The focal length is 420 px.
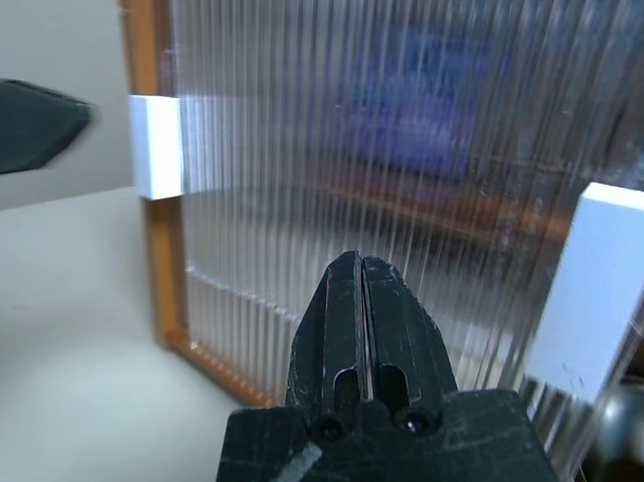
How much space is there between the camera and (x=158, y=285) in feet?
0.72

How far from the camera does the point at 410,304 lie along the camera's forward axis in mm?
85

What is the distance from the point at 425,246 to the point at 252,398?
0.13 metres

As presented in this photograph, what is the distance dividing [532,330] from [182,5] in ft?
0.60

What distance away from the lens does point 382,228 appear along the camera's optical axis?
149mm

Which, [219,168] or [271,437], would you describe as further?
[219,168]

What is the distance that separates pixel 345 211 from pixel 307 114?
1.54 inches

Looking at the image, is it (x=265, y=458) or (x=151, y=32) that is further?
(x=151, y=32)

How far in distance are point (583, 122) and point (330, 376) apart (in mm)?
87

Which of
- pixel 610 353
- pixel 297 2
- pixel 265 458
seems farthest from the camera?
pixel 297 2

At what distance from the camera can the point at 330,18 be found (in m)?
0.14

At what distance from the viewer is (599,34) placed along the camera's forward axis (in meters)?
0.10

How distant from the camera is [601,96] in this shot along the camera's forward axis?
0.324 feet

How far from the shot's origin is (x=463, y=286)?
0.431 feet

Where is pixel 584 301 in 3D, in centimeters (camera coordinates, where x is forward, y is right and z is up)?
(10.1, 6.3, -1.5)

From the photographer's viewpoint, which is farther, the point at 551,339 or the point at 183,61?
the point at 183,61

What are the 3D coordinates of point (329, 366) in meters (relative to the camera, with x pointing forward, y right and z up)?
(0.070, 0.001, -0.021)

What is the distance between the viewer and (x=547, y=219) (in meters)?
0.11

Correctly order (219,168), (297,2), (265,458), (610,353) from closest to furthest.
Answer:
1. (265,458)
2. (610,353)
3. (297,2)
4. (219,168)

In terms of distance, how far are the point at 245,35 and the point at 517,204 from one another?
11.9 cm

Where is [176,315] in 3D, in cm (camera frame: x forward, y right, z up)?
(23.2, -8.2, -4.2)

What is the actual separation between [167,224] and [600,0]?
0.19 meters

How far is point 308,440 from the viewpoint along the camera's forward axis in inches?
2.39
